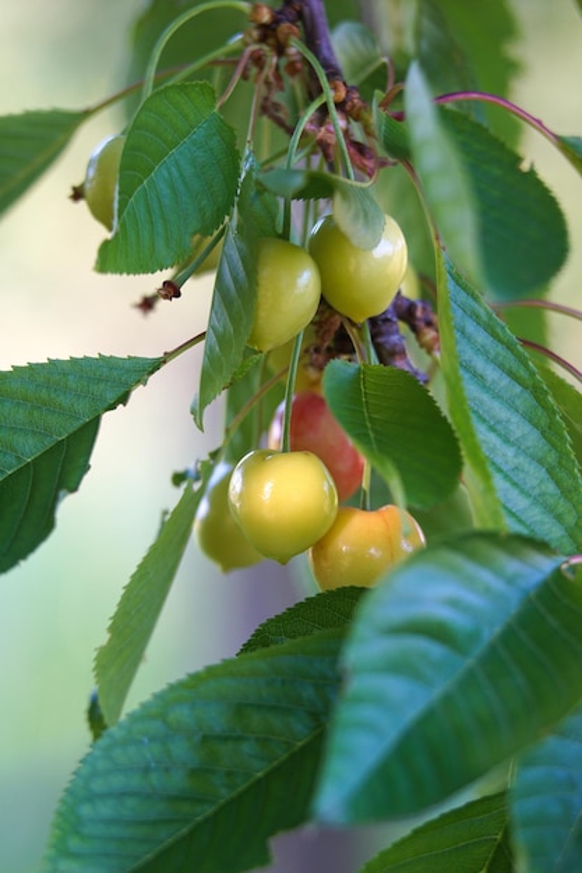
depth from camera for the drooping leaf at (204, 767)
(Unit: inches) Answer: 9.8 inches.
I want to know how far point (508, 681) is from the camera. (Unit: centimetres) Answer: 21.8 centimetres.
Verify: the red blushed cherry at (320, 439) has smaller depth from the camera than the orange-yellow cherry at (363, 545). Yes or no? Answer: No.
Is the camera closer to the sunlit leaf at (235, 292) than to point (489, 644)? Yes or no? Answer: No.
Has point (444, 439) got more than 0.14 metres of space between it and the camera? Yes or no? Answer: Yes.
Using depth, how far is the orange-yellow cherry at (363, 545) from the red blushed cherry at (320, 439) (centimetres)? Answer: 5.0 centimetres.
